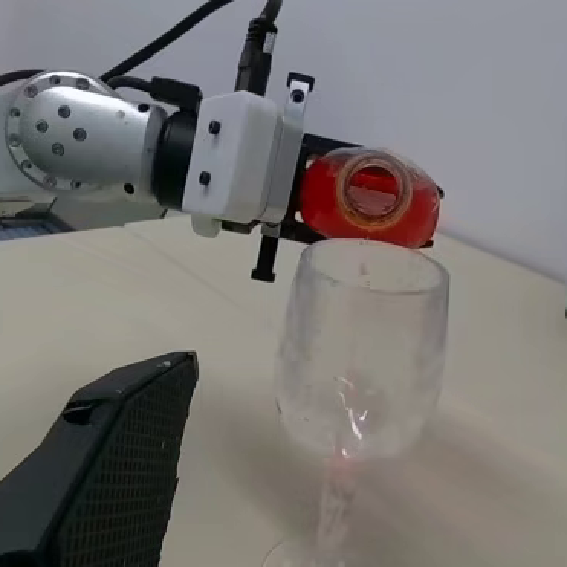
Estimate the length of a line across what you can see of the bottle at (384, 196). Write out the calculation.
Real size ≈ 6.3 cm
Endpoints: (302, 187), (438, 203)
Apparent size = √((438 − 302)² + (203 − 187)²) = 137 px
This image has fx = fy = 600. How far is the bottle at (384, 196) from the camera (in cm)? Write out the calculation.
Depth = focal length × real size / apparent size = 600 × 6.3 / 137 = 27.6 cm
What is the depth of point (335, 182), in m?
0.26
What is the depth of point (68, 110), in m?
0.27
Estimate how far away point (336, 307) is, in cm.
22.6
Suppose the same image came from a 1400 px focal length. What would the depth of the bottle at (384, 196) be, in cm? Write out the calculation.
Depth = focal length × real size / apparent size = 1400 × 6.3 / 137 = 64.4 cm
